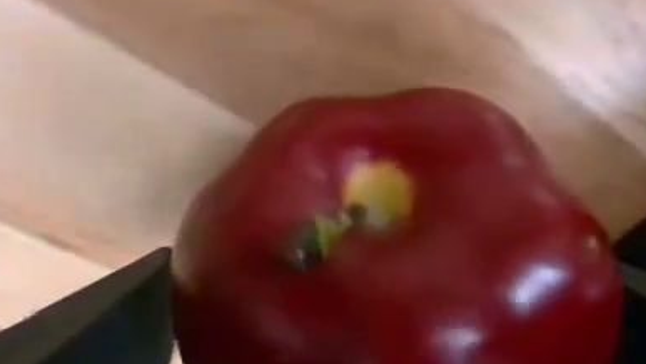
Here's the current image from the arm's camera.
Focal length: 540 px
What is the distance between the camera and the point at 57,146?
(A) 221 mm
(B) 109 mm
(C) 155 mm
(B) 109 mm
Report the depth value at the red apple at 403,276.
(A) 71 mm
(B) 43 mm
(A) 71 mm
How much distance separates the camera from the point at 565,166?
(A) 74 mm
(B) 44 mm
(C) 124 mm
(C) 124 mm
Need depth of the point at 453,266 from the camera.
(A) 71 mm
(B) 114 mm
(A) 71 mm
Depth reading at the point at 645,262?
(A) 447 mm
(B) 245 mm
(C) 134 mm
(C) 134 mm
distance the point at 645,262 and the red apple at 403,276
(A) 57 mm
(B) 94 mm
(B) 94 mm
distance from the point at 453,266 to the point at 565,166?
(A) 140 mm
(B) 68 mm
(B) 68 mm
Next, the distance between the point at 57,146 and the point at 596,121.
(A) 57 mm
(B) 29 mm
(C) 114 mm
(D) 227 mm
(C) 114 mm
